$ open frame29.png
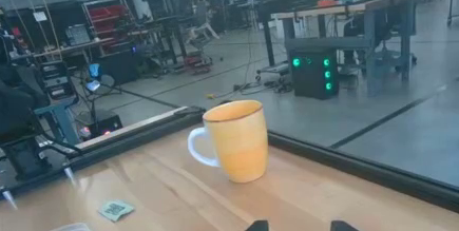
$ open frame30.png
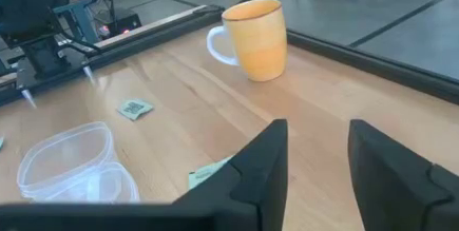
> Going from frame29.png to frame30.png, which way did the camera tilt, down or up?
down
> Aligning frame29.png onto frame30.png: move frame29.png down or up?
up
